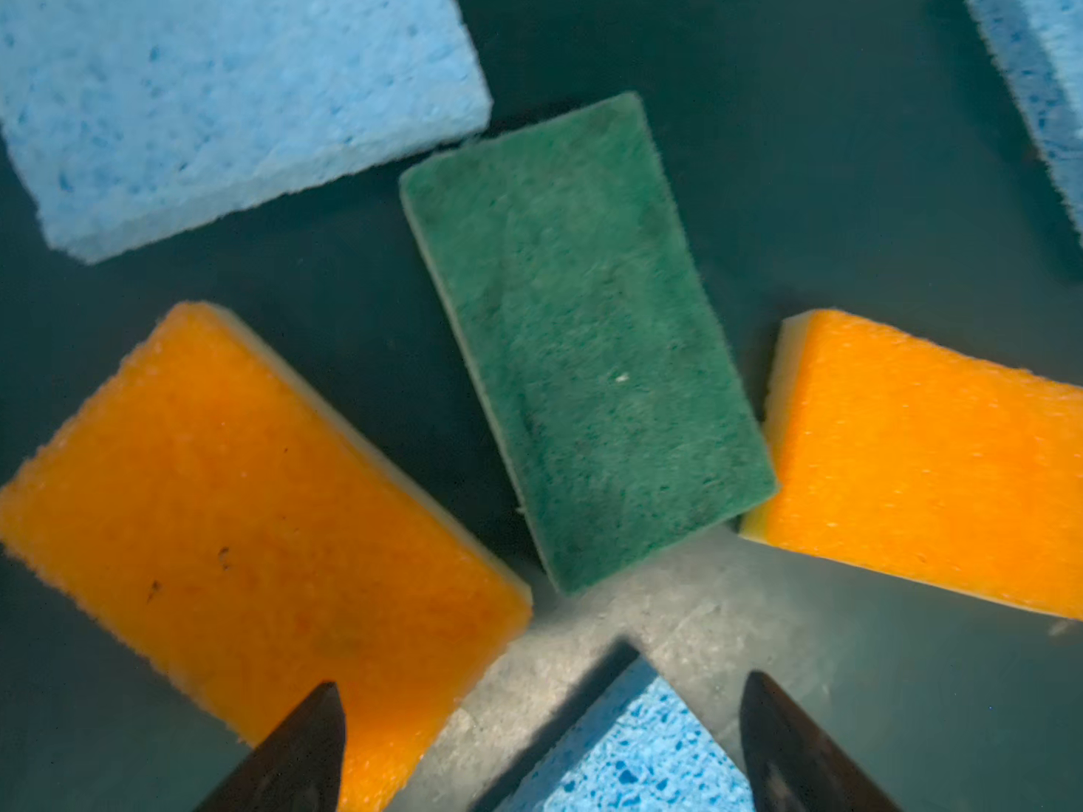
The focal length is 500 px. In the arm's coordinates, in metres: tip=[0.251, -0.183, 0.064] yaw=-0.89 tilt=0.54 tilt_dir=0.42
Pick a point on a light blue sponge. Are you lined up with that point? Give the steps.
Light blue sponge: pixel (630, 762)
Where the gripper would land: (522, 614)
Error right in the picture ≈ 0.031 m
Error up in the picture ≈ -0.042 m
Picture right, in the arm's axes = (cos(yaw), sin(yaw)) = (cos(-0.89), sin(-0.89)) = (0.629, -0.777)
Picture up, in the arm's axes = (-sin(yaw), cos(yaw)) = (0.777, 0.629)
Move = error right × picture right + error up × picture up = 0.031 × (0.629, -0.777) + (-0.042) × (0.777, 0.629) = (-0.013, -0.051) m
Goal = tip + move = (0.251, -0.183) + (-0.013, -0.051) = (0.238, -0.234) m
Length of the move = √((-0.013)² + (-0.051)²) = 0.053 m
Lined up (within 0.02 m)? 0.053 ≥ 0.02, so no
